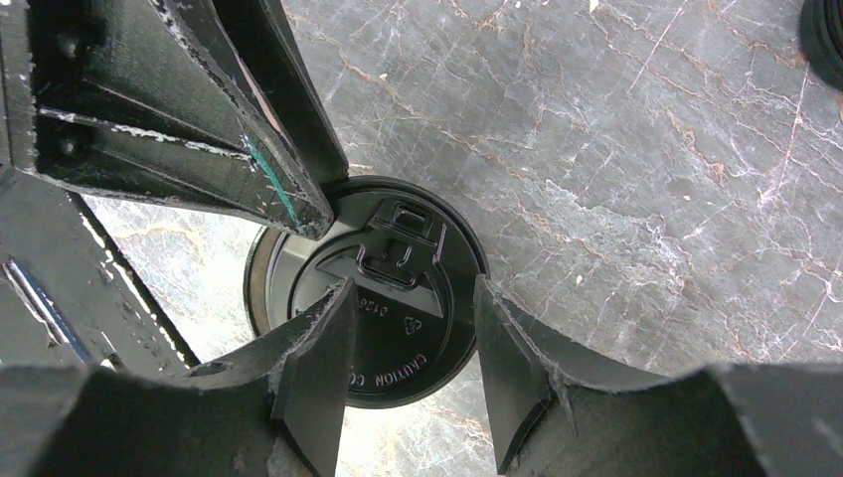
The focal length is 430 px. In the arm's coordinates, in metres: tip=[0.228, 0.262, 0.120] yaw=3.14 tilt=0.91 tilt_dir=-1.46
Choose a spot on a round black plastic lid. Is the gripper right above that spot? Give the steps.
Round black plastic lid: pixel (399, 243)
Going straight down, the gripper lands at: (417, 286)
Offset right in the image ≈ -0.007 m
Offset up in the image ≈ 0.015 m
Image right, in the arm's axes = (cos(yaw), sin(yaw)) = (cos(3.14), sin(3.14)) = (-1.000, 0.002)
Image up, in the arm's axes = (-sin(yaw), cos(yaw)) = (-0.002, -1.000)
Move = offset right · image right + offset up · image up = -0.007 · (-1.000, 0.002) + 0.015 · (-0.002, -1.000) = (0.007, -0.015) m
Goal = tip + move = (0.228, 0.262) + (0.007, -0.015) = (0.235, 0.247) m
Length of the move = √(0.007² + (-0.015)²) = 0.017 m
Lined up (within 0.02 m)? 0.017 < 0.02, so yes
